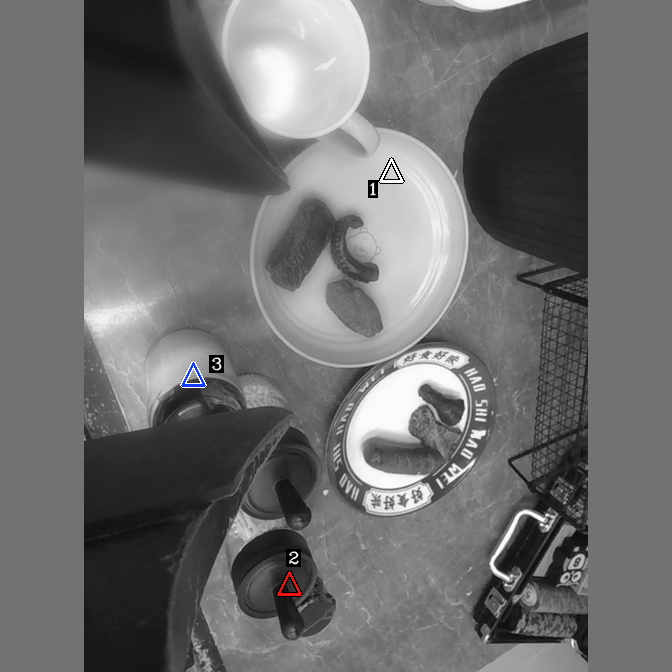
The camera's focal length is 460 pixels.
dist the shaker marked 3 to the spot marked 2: 18.0 centimeters
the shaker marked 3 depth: 29.0 centimeters
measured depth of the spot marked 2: 35.0 centimeters
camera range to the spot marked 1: 37.3 centimeters
